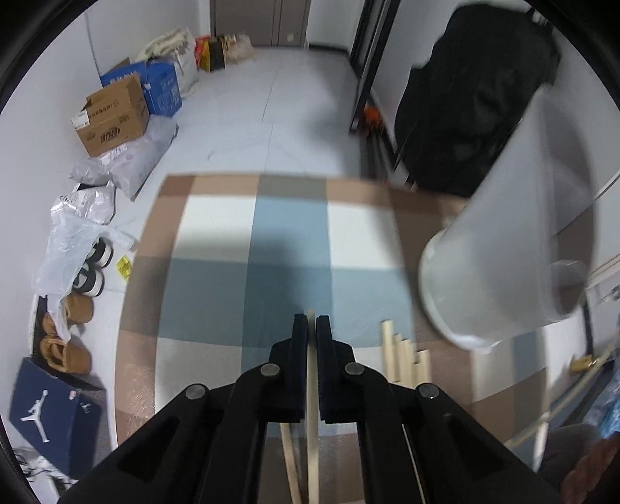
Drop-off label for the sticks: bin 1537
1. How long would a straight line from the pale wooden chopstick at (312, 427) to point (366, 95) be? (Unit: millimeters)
993
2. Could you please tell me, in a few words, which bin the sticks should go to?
Bin 1537
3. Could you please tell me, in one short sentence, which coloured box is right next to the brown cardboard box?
A blue box is right next to the brown cardboard box.
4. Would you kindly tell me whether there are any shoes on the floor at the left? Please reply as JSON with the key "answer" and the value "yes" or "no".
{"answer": "yes"}
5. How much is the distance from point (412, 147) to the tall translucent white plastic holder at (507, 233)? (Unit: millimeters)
392
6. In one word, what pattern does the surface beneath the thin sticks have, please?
Checked
